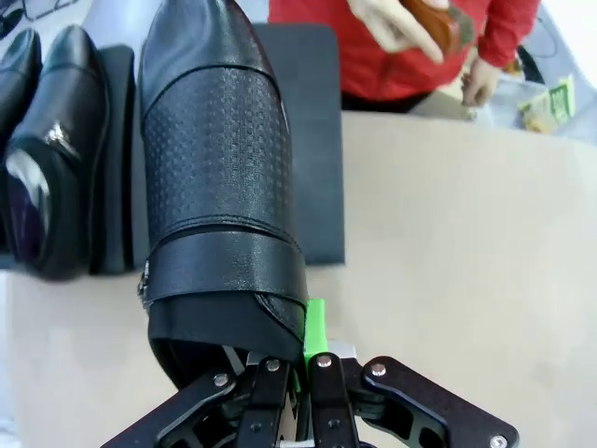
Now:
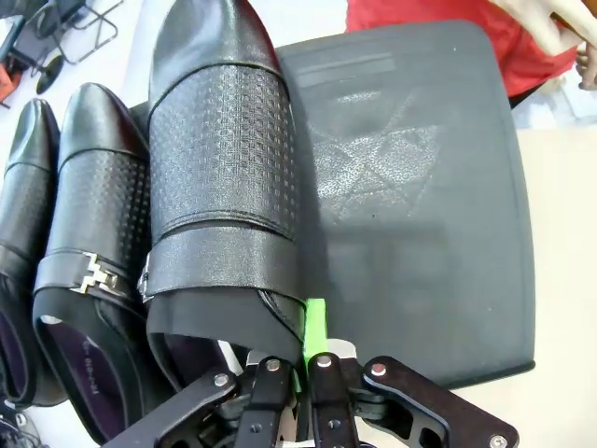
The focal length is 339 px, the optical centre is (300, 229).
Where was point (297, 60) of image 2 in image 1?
hidden
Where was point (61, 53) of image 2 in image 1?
[22, 6]
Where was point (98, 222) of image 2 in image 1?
[64, 107]
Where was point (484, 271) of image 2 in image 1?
[307, 181]
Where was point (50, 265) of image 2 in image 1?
[27, 126]
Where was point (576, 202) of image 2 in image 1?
[412, 169]
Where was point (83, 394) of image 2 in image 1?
[15, 232]
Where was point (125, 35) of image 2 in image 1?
[84, 2]
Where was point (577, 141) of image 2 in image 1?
[423, 128]
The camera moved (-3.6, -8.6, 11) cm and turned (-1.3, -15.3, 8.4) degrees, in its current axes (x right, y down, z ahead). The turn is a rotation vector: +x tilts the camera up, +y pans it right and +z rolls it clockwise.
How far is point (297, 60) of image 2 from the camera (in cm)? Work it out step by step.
In image 1: hidden, so can't triangulate
Depth ≈ 20.8 cm
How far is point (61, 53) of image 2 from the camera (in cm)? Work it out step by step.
In image 1: (22, 6)
Lens distortion: too large to triangulate
Depth ≈ 190.6 cm
